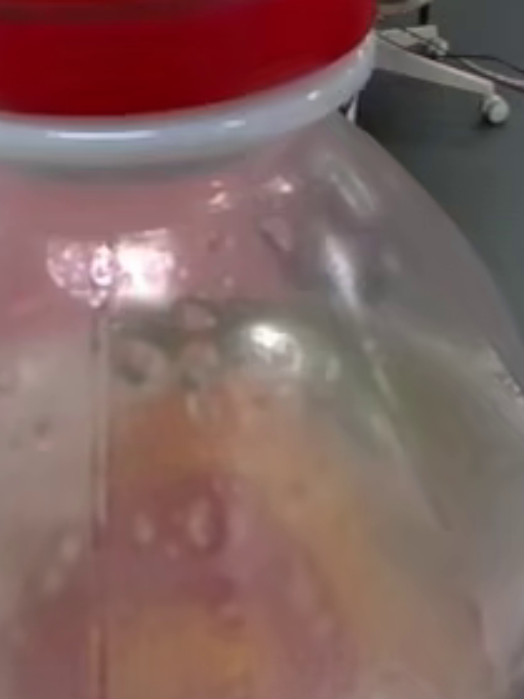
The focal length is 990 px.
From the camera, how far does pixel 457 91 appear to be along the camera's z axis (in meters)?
2.457

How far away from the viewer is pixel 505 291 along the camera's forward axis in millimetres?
1769

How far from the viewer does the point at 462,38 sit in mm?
2739

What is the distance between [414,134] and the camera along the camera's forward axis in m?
2.266

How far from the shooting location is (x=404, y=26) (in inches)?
100.72
